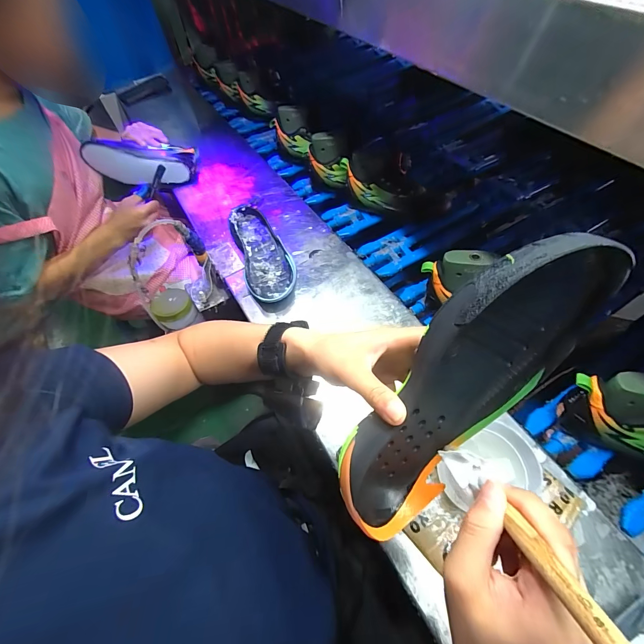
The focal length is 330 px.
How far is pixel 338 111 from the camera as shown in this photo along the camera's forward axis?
1045 mm

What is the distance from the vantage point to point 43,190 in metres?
0.589

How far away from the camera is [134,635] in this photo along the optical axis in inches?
6.43

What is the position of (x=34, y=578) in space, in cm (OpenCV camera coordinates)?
(-13.6, 12.1, 15.3)

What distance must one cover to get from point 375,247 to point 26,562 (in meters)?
0.657

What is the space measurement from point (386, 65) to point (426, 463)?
129.8cm

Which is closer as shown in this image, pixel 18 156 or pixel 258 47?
pixel 18 156

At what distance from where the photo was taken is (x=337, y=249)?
649 mm

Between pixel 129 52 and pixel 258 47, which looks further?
pixel 258 47

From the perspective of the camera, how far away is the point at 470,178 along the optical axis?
81.1cm

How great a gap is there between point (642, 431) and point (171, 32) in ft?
5.304

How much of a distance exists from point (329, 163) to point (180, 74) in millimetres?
914

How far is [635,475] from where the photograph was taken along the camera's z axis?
0.503 metres

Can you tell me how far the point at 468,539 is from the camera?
0.598 feet

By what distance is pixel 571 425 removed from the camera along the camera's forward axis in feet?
1.459

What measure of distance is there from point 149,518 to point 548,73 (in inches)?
16.78

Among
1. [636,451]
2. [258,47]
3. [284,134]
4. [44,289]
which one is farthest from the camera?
[258,47]

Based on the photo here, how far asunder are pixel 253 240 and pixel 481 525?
592 mm

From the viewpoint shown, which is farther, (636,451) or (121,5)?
(121,5)

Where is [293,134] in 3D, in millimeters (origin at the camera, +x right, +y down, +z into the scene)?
(-72, -470, 814)

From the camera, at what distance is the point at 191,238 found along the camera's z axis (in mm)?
577

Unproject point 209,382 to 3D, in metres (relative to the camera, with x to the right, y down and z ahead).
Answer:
(-0.134, 0.072, 0.387)

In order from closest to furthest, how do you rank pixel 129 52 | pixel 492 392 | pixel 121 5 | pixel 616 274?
pixel 616 274 → pixel 492 392 → pixel 121 5 → pixel 129 52
